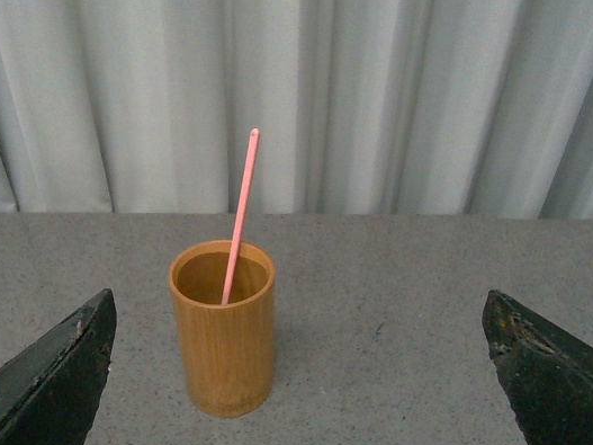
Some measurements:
Question: Give me the in-plane correction for aiming the gripper at the cup.
a) right by 30 mm and down by 183 mm
b) right by 30 mm and up by 183 mm
c) left by 30 mm and down by 183 mm
d) left by 30 mm and up by 183 mm
Answer: c

Question: 78 mm forward along the gripper axis — would that still leave it short of the cup?
a) No
b) Yes
Answer: b

